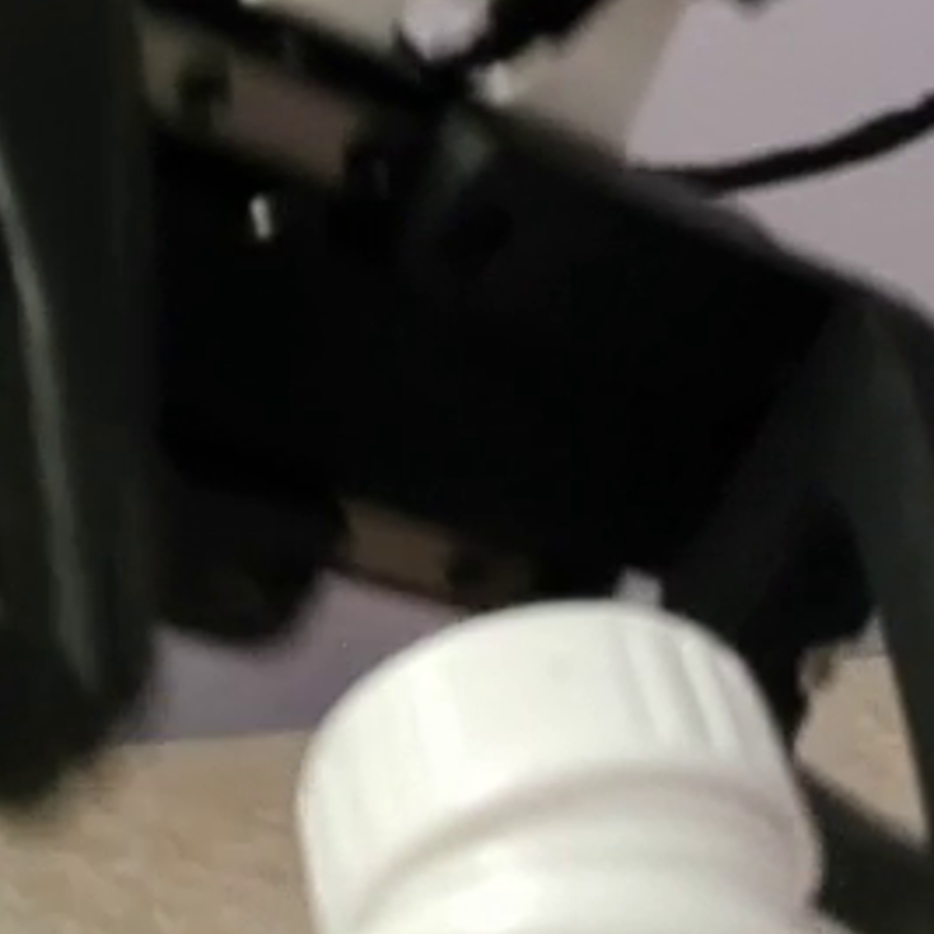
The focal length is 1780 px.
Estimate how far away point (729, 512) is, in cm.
21.1
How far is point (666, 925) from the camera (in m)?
0.09
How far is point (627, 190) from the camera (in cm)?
18.9
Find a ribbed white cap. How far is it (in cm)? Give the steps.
Location: (526, 704)
Edge pixels: (302, 789), (775, 734)
Size in the image = sqrt((775 - 302)^2 + (789 - 734)^2) = 476 px
Real size: about 2.8 cm
Distance from the camera = focal length * real size / size in the image = 1780 * 2.8 / 476 = 10.5 cm
